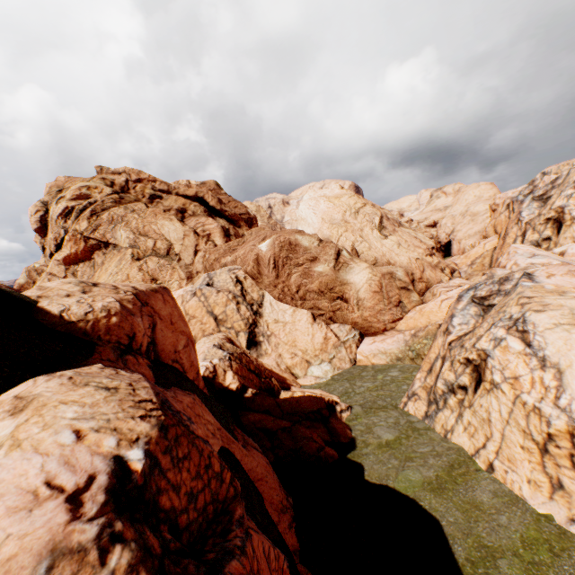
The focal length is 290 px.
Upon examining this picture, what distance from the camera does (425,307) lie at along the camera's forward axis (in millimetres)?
27797

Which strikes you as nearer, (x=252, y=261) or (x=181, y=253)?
(x=252, y=261)

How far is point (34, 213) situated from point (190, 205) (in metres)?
19.0

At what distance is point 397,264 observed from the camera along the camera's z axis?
3338 centimetres

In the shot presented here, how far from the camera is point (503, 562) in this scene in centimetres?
774

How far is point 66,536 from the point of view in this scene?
220 centimetres

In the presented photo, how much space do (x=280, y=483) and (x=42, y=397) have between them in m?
9.88

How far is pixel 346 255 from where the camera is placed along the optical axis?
30.6 metres

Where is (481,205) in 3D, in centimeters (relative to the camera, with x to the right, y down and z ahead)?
(4089, -1736, 6072)

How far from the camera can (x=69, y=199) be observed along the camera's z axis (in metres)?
36.0

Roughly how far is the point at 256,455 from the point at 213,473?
6.66 meters

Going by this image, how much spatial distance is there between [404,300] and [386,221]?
11.9 meters

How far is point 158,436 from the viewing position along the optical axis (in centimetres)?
329

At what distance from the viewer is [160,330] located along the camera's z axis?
31.7 ft

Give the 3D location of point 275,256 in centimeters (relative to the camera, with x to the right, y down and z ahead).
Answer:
(-127, -324, 3009)

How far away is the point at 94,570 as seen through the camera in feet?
7.06

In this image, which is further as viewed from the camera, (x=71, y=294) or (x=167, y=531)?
(x=71, y=294)

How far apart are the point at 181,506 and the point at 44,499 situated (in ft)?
4.44

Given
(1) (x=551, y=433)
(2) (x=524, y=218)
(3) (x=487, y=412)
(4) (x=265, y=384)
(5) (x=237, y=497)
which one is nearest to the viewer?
(5) (x=237, y=497)

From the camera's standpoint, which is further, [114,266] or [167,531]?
[114,266]

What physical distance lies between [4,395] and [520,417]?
13.7m

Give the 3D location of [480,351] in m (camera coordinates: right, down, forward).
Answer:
(8.22, 2.74, 12.26)

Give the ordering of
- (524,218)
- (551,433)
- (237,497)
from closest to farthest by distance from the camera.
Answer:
(237,497), (551,433), (524,218)
